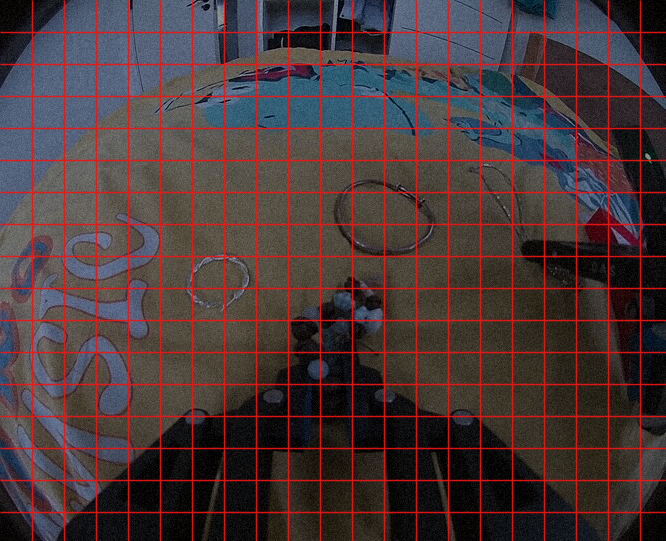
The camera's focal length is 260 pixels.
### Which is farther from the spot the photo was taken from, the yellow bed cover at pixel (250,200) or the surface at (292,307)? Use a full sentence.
Of the two, the yellow bed cover at pixel (250,200) and the surface at (292,307), the farther is the yellow bed cover at pixel (250,200).

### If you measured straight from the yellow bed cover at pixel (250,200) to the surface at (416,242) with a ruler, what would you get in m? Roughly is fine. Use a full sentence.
The distance separating the yellow bed cover at pixel (250,200) and the surface at (416,242) is roughly 0.12 m.

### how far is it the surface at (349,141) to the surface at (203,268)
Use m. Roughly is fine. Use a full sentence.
The actual distance between the surface at (349,141) and the surface at (203,268) is close to 0.17 m.

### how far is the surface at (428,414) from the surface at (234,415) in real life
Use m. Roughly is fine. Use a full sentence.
A string stretched from the surface at (234,415) to the surface at (428,414) would measure 0.06 m.

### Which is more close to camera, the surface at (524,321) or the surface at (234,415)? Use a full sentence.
Of the surface at (524,321) and the surface at (234,415), nearest the camera position is the surface at (234,415).

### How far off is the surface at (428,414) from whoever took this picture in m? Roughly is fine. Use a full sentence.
In this image, the depth of the surface at (428,414) is roughly 0.07 m.

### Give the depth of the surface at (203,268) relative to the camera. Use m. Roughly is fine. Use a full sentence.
The depth of the surface at (203,268) is 0.13 m.

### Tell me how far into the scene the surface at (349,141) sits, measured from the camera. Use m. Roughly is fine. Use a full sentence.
The surface at (349,141) has a depth from the camera of 0.22 m.

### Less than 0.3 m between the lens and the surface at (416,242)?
yes

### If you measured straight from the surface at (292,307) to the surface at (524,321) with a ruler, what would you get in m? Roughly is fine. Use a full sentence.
The estimated distance from the surface at (524,321) to the surface at (292,307) is 0.14 m.

